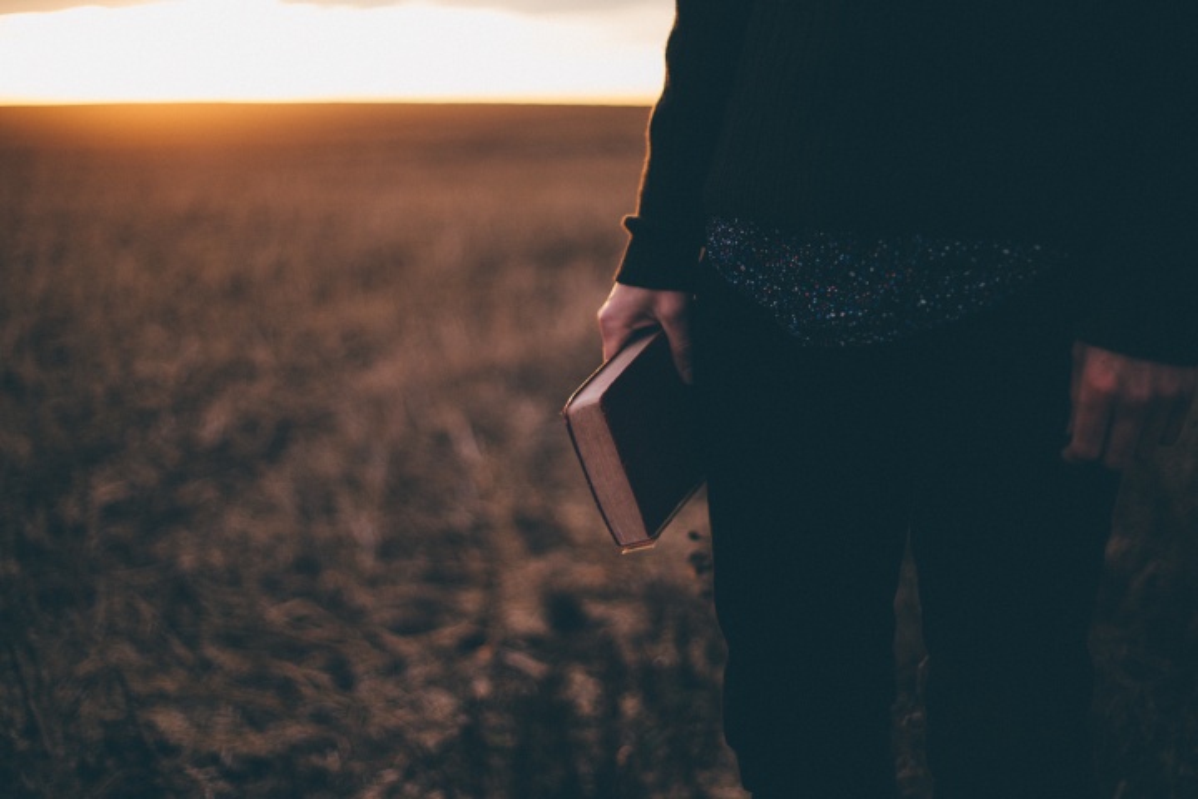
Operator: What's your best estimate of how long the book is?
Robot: around 20.4 centimetres
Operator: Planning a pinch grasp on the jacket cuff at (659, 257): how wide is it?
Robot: around 7.2 centimetres
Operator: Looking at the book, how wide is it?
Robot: around 11.9 centimetres
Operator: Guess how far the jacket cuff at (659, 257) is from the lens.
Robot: around 95.8 centimetres
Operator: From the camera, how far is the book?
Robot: around 95.0 centimetres
